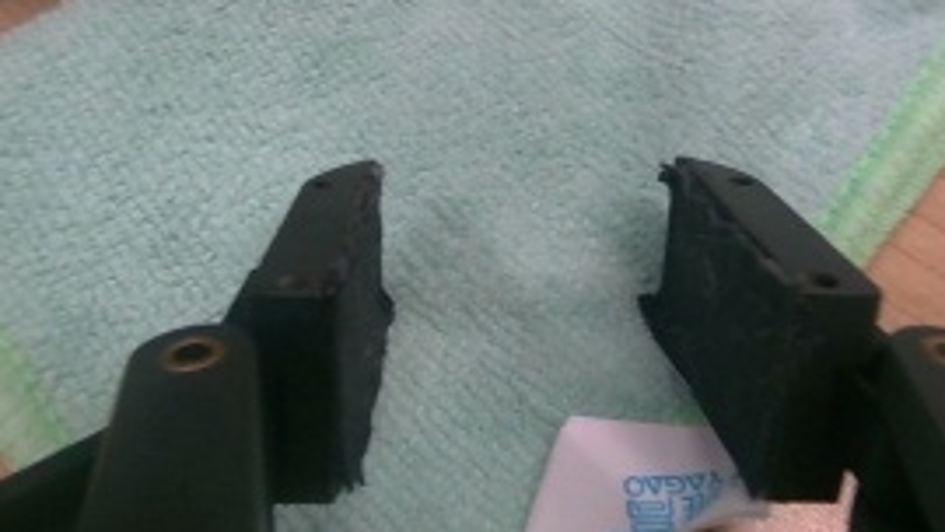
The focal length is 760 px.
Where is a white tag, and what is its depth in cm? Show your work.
Location: (638, 484)
Edges: (533, 507), (764, 507)
Span in pixels = 764 - 533 = 231 px
Real span ~ 2.5 cm
Distance = focal length * real span / span in pixels = 760 * 2.5 / 231 = 8.2 cm
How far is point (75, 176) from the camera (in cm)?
10.9
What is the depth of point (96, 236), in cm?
10.2
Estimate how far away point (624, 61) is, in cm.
11.7
